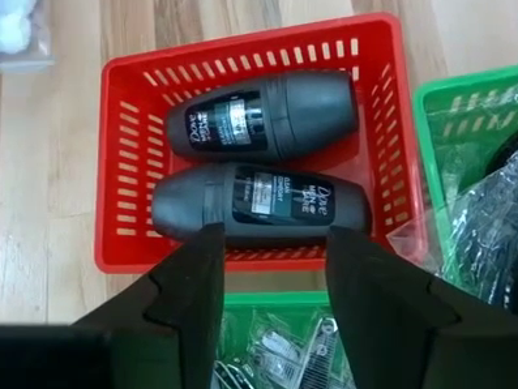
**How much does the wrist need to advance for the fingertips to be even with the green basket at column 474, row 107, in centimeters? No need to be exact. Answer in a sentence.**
In the gripper's forward direction, the gap from the tips to the green basket at column 474, row 107 measures 9 cm.

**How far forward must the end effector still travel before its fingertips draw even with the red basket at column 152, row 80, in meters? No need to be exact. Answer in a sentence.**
The forward offset of the red basket at column 152, row 80 from the gripper's fingertips along the gripper's axis is 0.15 m.

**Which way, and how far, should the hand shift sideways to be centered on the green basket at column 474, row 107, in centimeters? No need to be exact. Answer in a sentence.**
The side offset from the fingertips to the green basket at column 474, row 107 works out to 10 cm right.

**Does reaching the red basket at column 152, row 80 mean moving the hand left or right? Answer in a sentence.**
Relative to the gripper, the red basket at column 152, row 80 is on the left.

